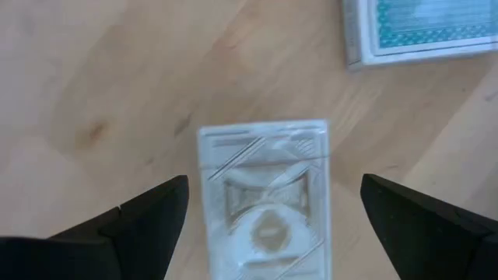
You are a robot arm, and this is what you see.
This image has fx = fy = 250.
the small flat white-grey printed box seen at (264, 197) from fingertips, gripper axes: left: 0.3 centimeters, then down: 1.8 centimeters, then forward: 1.7 centimeters
